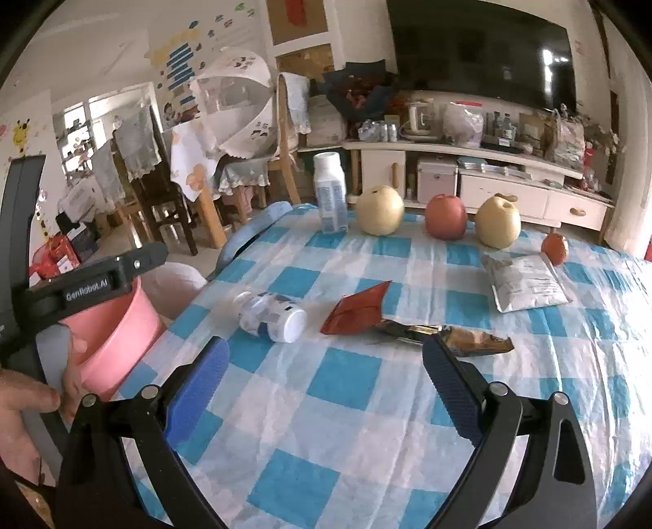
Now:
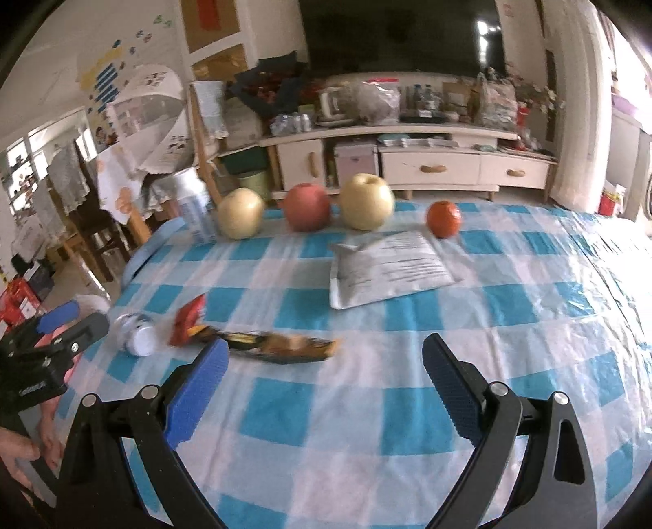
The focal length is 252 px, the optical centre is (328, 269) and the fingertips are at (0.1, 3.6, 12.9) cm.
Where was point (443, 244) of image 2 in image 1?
[555, 270]
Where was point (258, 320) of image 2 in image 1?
[428, 315]
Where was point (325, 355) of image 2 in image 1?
[508, 349]
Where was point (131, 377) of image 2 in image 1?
[263, 364]
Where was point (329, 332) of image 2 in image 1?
[493, 331]
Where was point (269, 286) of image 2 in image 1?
[428, 285]
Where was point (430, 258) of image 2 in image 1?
[552, 280]
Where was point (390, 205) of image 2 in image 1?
[519, 230]
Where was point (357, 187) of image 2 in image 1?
[500, 210]
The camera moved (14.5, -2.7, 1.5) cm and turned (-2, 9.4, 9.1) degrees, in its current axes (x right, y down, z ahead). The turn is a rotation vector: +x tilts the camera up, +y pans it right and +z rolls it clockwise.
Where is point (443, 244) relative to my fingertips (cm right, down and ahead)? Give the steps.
Match in image 1: (555, 270)
Lens distortion: too large to triangulate
Estimated depth ≈ 30.7 cm
Right of the camera ≈ 15.3 cm
Down from the camera ≈ -3.3 cm
From the fingertips = (right, down, depth) − fingertips = (15.3, -3.3, 30.7) − (0.1, 3.6, 12.9) = (15.2, -6.9, 17.8) cm
Between the fingers? no
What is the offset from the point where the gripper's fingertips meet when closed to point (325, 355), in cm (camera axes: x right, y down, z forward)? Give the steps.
Match in image 1: (508, 349)
Lens distortion: too large to triangulate
Estimated depth ≈ 19.2 cm
Right of the camera ≈ -0.2 cm
Down from the camera ≈ 6.9 cm
From the fingertips = (right, down, depth) − fingertips = (-0.2, 6.9, 19.2) − (0.1, 3.6, 12.9) = (-0.3, 3.3, 6.3) cm
Between the fingers? no
